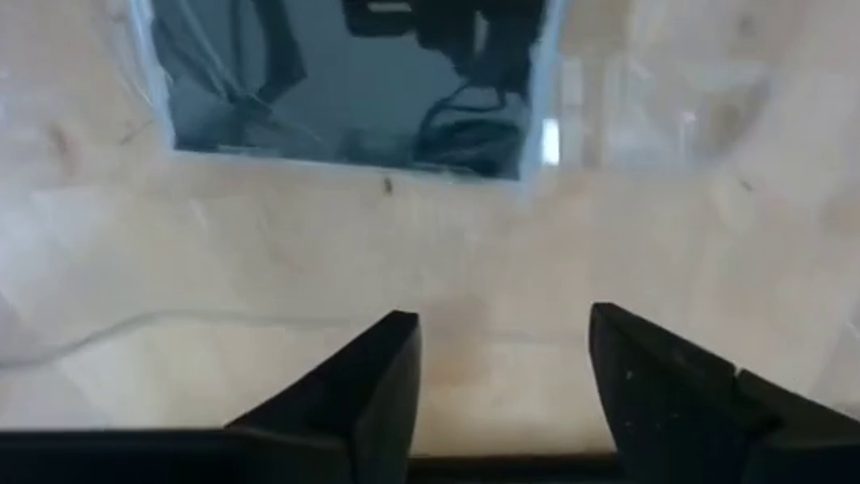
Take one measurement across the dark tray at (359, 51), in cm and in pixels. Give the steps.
True span ≈ 13.3 cm
Edge pixels: (158, 57), (533, 57)
Apparent span = 533 − 158 = 375 px
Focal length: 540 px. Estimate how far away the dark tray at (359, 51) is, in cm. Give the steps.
Distance from the camera = focal length × true span ÷ apparent span = 540 × 13.3 ÷ 375 = 19.2 cm
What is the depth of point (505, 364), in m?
0.29
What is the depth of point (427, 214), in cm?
22.9
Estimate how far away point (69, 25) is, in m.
0.18
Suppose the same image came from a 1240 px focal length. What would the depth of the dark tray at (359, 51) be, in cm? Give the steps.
Distance from the camera = focal length × true span ÷ apparent span = 1240 × 13.3 ÷ 375 = 44.0 cm
